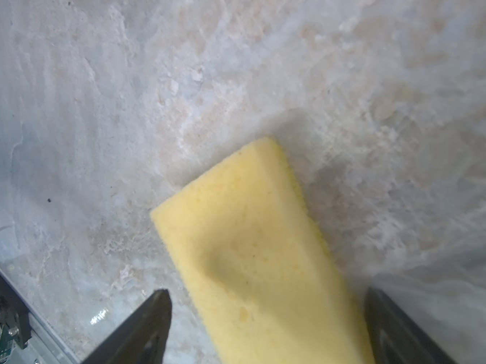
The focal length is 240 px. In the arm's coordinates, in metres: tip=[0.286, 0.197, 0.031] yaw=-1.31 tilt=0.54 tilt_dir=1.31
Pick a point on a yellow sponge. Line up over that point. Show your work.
Yellow sponge: at (275, 305)
Spot straight below the gripper: (265, 303)
Gap right in the image ~ 0.004 m
Gap up in the image ~ 0.001 m
Image right, in the arm's axes = (cos(yaw), sin(yaw)) = (cos(-1.31), sin(-1.31)) = (0.258, -0.966)
Image up, in the arm's axes = (-sin(yaw), cos(yaw)) = (0.966, 0.258)
Move = gap right * image right + gap up * image up = 0.004 * (0.258, -0.966) + 0.001 * (0.966, 0.258) = (0.002, -0.004) m
New position = tip + move = (0.286, 0.197) + (0.002, -0.004) = (0.288, 0.193) m
Length of the move = sqrt(0.002**2 + (-0.004)**2) = 0.004 m
Lined up before moving (within 0.02 m)? 0.004 < 0.02, so yes
